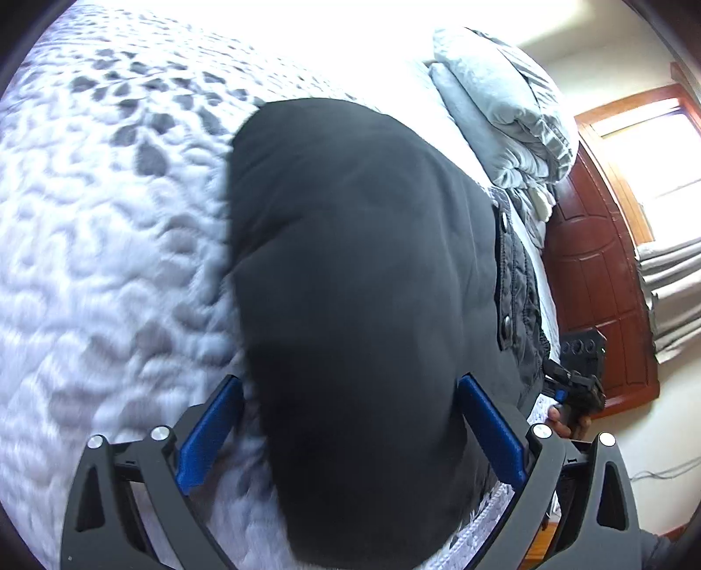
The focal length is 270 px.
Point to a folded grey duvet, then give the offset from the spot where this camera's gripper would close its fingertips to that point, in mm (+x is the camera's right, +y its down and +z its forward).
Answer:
[504,110], offset (479, -617, 446)

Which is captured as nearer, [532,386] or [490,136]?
[532,386]

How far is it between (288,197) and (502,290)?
0.542 feet

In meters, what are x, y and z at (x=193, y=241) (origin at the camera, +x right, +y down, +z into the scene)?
(-0.080, -0.029, 0.119)

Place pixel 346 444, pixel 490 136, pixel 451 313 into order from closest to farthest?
pixel 346 444
pixel 451 313
pixel 490 136

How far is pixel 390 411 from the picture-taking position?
8.9cm

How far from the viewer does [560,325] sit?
0.98 m

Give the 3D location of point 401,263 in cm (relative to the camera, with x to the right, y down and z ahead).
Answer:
(1.9, -1.3, 9.8)

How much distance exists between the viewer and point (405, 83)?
543 mm

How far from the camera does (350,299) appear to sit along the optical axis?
90 mm

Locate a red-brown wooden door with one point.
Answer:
(592, 285)

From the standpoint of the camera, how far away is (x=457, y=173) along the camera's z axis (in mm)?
148

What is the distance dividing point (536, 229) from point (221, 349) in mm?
1214

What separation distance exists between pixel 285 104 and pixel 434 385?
15.9cm

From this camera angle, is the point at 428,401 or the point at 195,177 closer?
the point at 428,401

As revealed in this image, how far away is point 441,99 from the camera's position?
2.442 feet

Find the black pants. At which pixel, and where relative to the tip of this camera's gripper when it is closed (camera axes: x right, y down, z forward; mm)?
(359, 281), offset (4, -40, -39)

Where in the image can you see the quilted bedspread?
(110, 219)

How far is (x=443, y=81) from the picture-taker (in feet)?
2.40

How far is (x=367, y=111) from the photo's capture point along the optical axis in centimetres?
12.4

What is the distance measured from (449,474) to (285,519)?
0.277 feet
